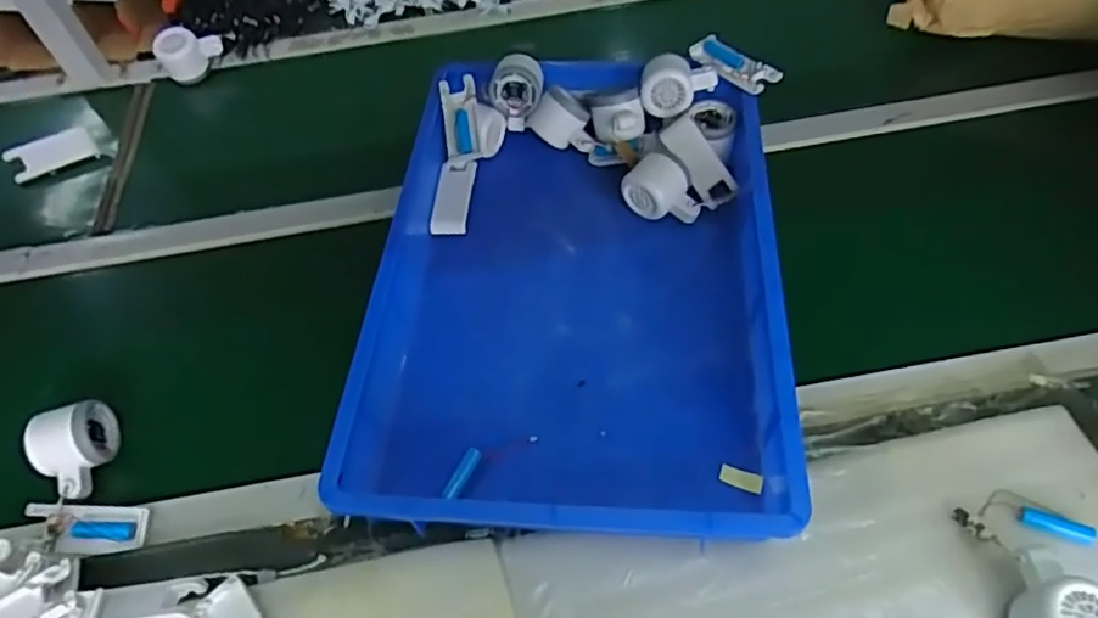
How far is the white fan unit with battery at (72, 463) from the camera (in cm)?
62.5
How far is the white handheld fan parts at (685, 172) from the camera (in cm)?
76.4
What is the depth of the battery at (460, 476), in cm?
60.9
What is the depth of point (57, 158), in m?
0.900
